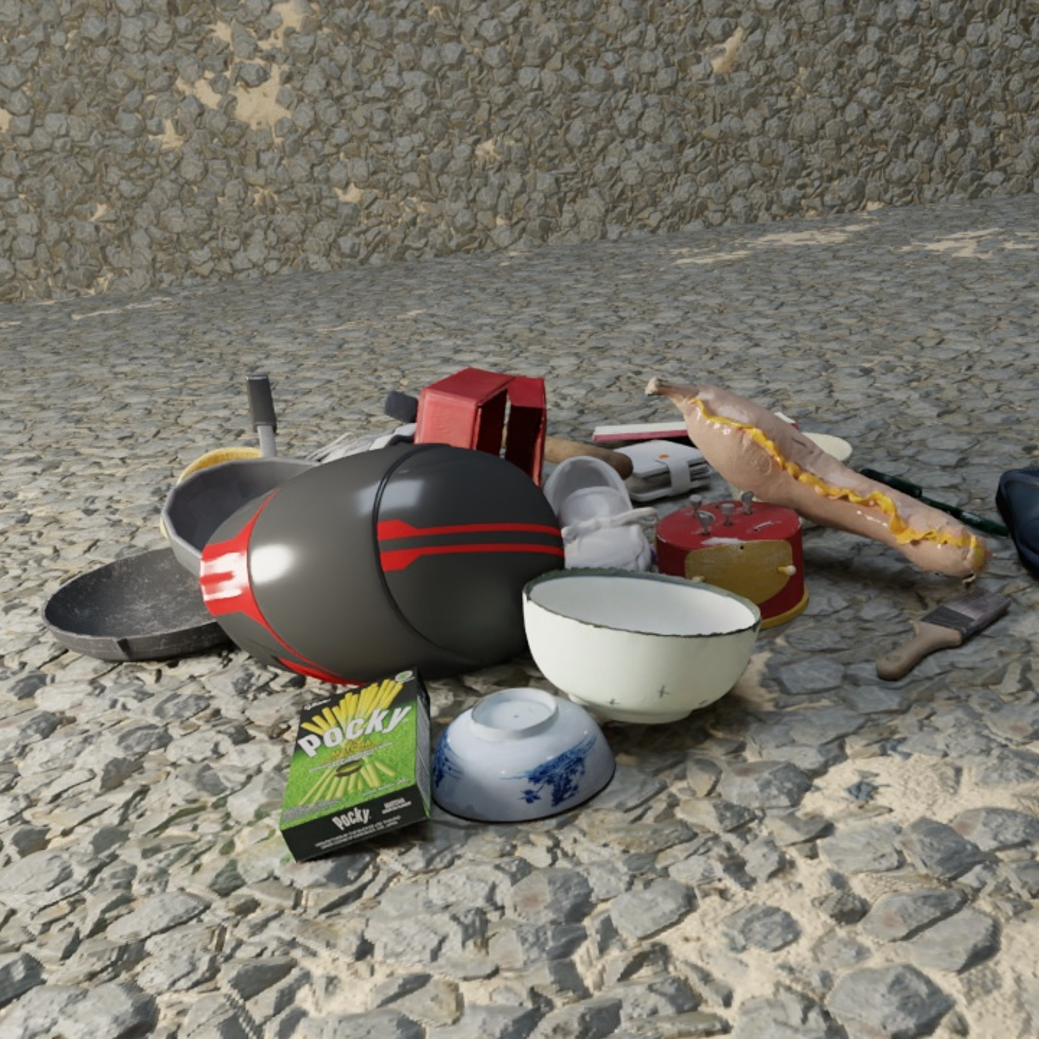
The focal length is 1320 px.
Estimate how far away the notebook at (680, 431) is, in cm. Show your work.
Edges: (592, 436), (795, 420)
Physical size across the view ~ 21.6 cm
Size in the image = sqrt((795 - 592)**2 + (436 - 420)**2) = 204 px
Distance from the camera = focal length * physical size / size in the image = 1320 * 21.6 / 204 = 139.8 cm
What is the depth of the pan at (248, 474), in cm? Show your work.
Edges: (264, 374), (192, 574)
Physical size across the view ~ 17.9 cm
Size in the image = sqrt((264 - 192)**2 + (574 - 374)**2) = 213 px
Distance from the camera = focal length * physical size / size in the image = 1320 * 17.9 / 213 = 110.9 cm
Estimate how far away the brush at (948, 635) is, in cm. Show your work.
Edges: (876, 670), (1007, 596)
Physical size across the view ~ 10.5 cm
Size in the image = sqrt((1007 - 876)**2 + (670 - 596)**2) = 150 px
Distance from the camera = focal length * physical size / size in the image = 1320 * 10.5 / 150 = 92.4 cm
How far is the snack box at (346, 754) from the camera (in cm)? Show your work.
Edges: (414, 672), (297, 860)
Physical size across the view ~ 13.5 cm
Size in the image = sqrt((414 - 297)**2 + (860 - 672)**2) = 221 px
Distance from the camera = focal length * physical size / size in the image = 1320 * 13.5 / 221 = 80.6 cm
